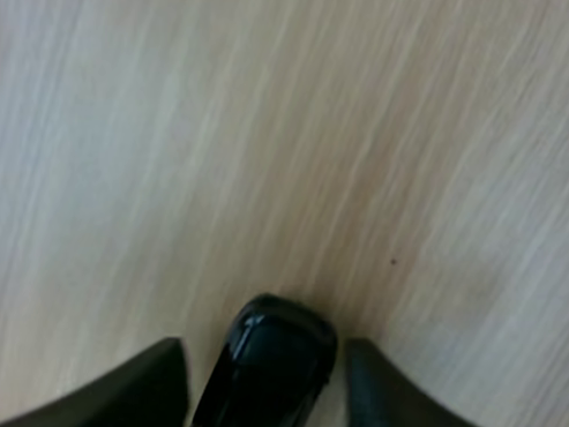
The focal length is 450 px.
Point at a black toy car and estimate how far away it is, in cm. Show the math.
Position in the image: (272, 369)
Opposite edges: (208, 382), (304, 423)
Size in the image = √((304 - 208)² + (423 - 382)²) = 104 px
Physical size ≈ 2.7 cm
Depth = focal length × physical size / size in the image = 450 × 2.7 / 104 = 11.7 cm
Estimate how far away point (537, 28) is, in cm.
10.7
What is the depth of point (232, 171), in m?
0.120
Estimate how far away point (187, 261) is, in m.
0.126
